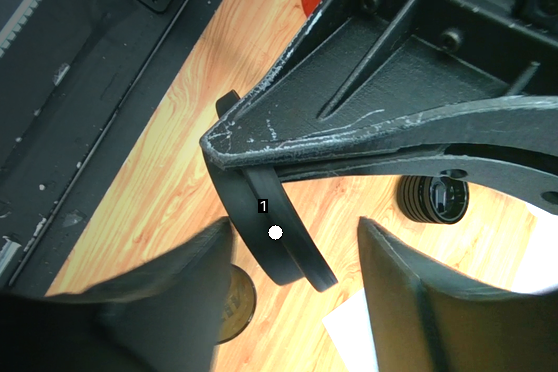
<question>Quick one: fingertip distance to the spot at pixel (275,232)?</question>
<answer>approx. 0.043 m</answer>
